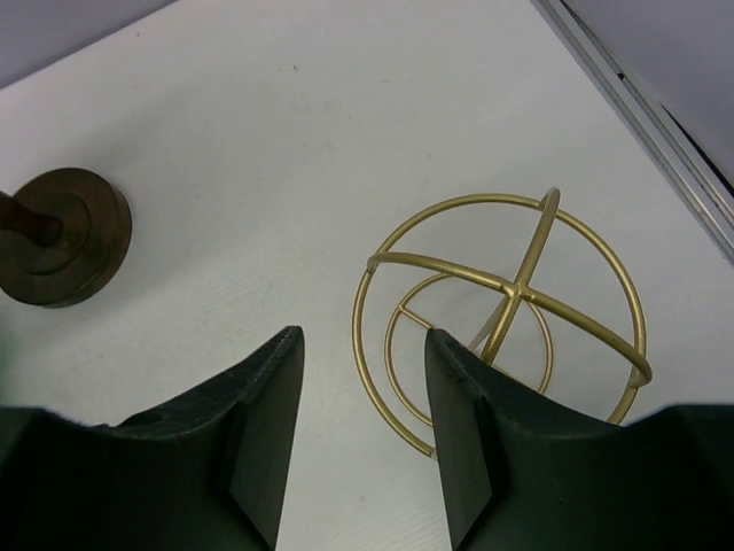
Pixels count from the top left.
1. Which is farther out, the spot at pixel (548, 432) or the spot at pixel (364, 533)?
[A] the spot at pixel (364, 533)
[B] the spot at pixel (548, 432)
A
2. In this picture, how far from the camera is the spot at pixel (392, 78)?
[A] 479 millimeters
[B] 230 millimeters
[C] 111 millimeters
[D] 53 millimeters
A
3. Give me the range from the camera to the spot at pixel (720, 119).
[A] 188 millimeters
[B] 902 millimeters
[C] 412 millimeters
C
4. From where the camera is, is the spot at pixel (307, 59) the more distant one compared to the spot at pixel (634, 230)?
[A] No
[B] Yes
B
5. Estimate depth: the spot at pixel (258, 255).
[A] 706 millimeters
[B] 450 millimeters
B
6. Give an estimate of the distance between the spot at pixel (548, 432) and the spot at pixel (258, 255).
[A] 411 millimeters
[B] 856 millimeters
[C] 3705 millimeters
[D] 1780 millimeters
A
7. In three-dimensional space, how far apart are the spot at pixel (720, 119) and the spot at pixel (364, 533)?
[A] 487 millimeters
[B] 970 millimeters
[C] 1369 millimeters
[D] 687 millimeters
A
